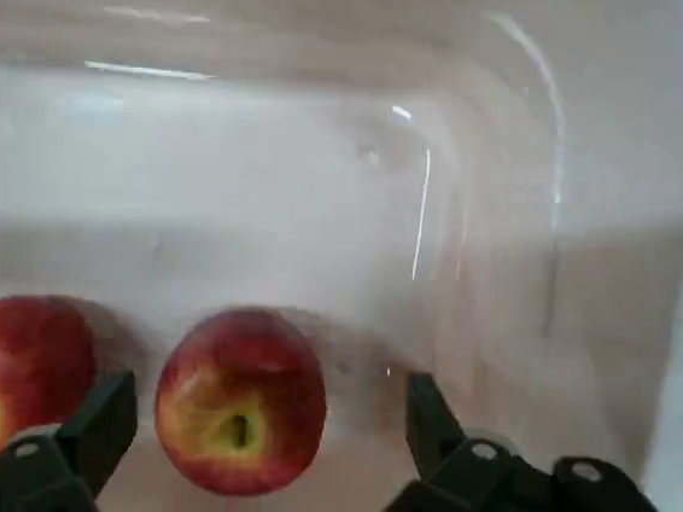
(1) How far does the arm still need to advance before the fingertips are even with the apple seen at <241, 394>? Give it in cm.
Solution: About 2.4 cm along the axis.
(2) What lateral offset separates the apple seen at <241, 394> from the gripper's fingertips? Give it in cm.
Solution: My estimate is 1.4 cm left.
